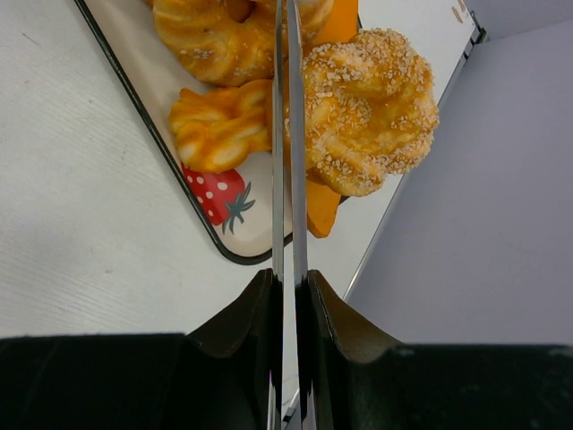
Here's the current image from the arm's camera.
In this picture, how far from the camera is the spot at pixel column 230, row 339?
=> That's 7.5 centimetres.
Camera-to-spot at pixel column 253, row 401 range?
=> 6.9 centimetres, roughly.
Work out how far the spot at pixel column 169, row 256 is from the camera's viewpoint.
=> The camera is 31.9 centimetres from the spot at pixel column 169, row 256.
